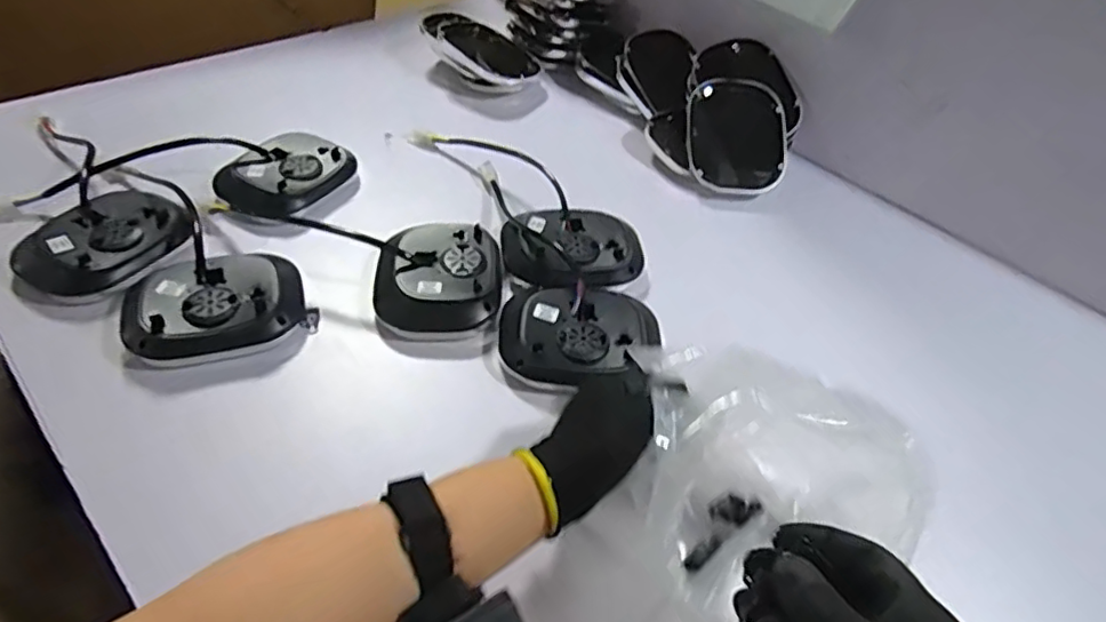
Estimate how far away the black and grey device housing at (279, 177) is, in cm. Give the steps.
Edge pixels: (232, 210), (344, 147)
Real size ≈ 13.8 cm
Size in pixels = √((344 - 232)² + (210 - 147)²) = 129 px
Focal length ≈ 670 px
Depth = focal length · real size / size in pixels = 670 · 13.8 / 129 = 71.7 cm
